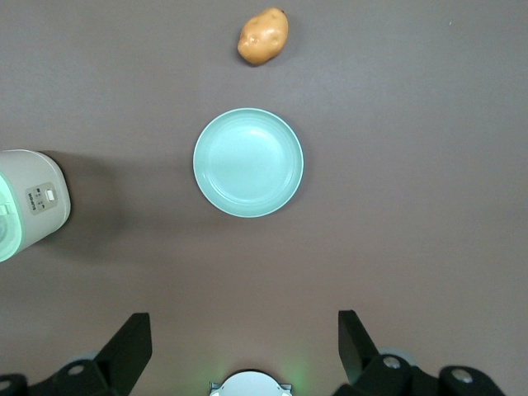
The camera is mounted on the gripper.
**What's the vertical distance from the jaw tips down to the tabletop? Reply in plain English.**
The drop is 18.0 in.

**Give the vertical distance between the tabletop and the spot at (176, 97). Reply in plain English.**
Its height is 0.0 in.

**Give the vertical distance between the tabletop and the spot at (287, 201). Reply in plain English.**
Its height is 0.8 in.

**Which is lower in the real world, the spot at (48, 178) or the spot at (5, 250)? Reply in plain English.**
The spot at (48, 178) is lower.

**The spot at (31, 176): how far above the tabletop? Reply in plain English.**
Its height is 3.7 in.

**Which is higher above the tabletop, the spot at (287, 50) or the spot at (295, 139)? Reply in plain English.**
It's the spot at (295, 139).

